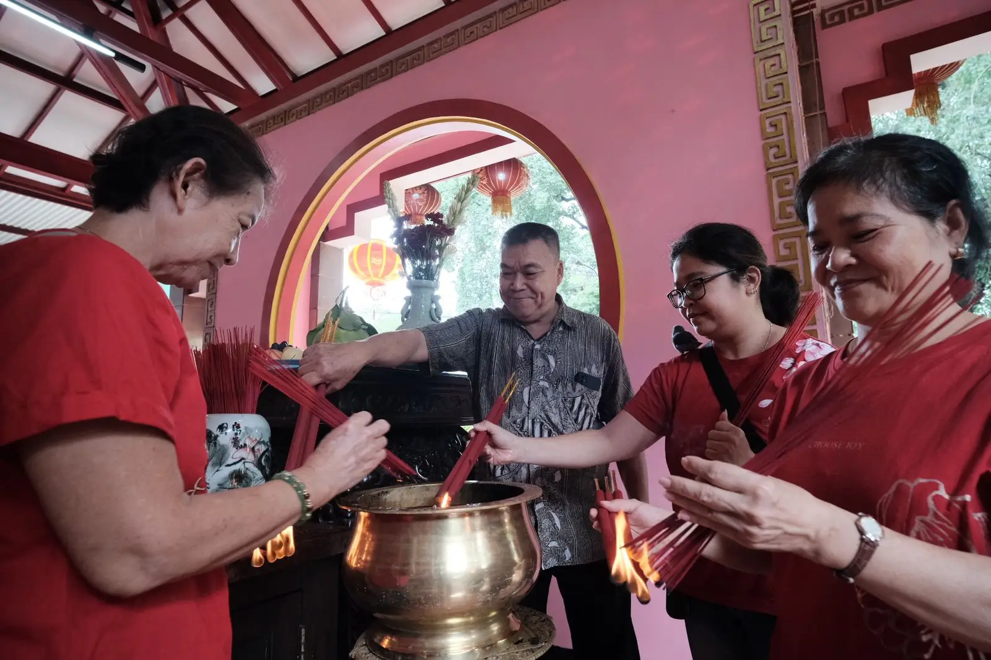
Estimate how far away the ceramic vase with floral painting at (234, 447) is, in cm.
108.9
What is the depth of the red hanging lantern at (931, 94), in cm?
257.0
